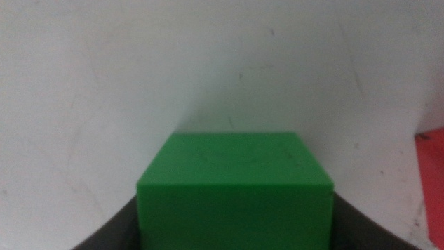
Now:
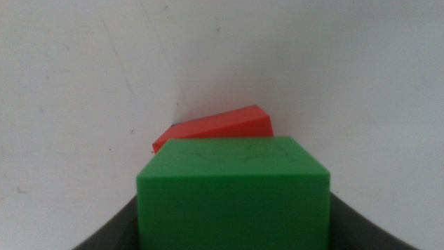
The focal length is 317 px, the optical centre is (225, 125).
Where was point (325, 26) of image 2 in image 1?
out of view
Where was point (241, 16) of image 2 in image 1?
out of view
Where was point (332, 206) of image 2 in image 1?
on the gripper
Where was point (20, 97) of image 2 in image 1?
[198, 103]
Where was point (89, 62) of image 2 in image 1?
[298, 48]
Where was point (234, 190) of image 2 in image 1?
moved
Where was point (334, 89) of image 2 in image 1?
out of view
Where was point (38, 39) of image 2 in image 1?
[225, 19]
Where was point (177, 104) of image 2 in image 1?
[422, 101]
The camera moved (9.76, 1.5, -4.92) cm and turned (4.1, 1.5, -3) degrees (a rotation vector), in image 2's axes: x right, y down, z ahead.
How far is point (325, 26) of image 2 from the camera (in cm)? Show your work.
Same point in image 1: out of view, so can't triangulate
Depth by eye ~ 16.4 cm
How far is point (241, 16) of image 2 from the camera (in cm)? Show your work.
Same point in image 1: out of view, so can't triangulate
Depth by eye ~ 16.4 cm
